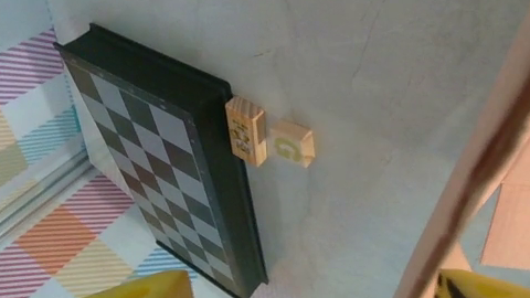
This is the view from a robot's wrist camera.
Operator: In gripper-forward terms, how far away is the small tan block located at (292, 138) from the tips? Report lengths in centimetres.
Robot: 21.7
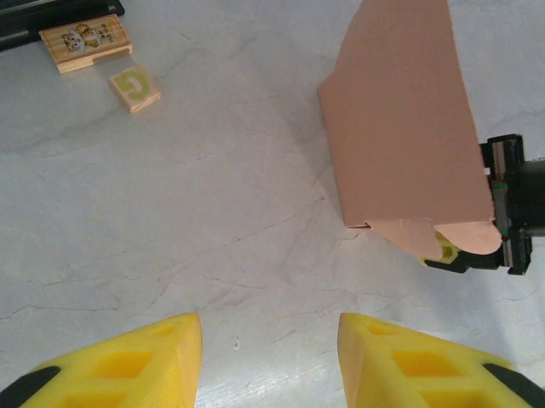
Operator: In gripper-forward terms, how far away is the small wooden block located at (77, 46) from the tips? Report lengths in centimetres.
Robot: 22.1
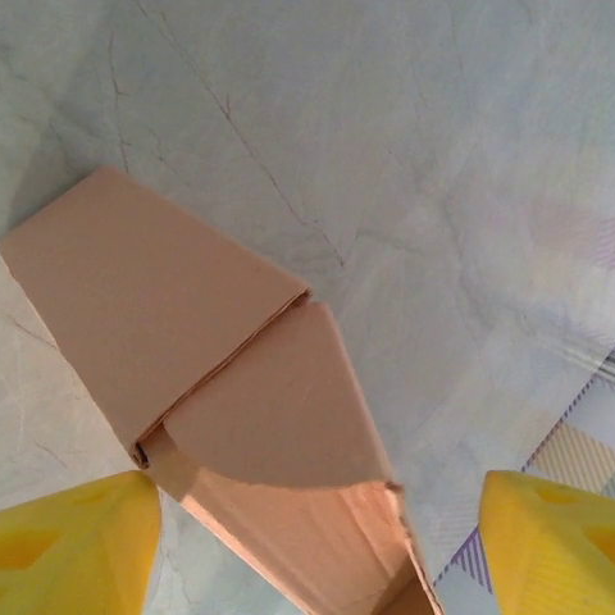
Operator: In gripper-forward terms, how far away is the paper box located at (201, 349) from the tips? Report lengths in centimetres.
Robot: 2.0
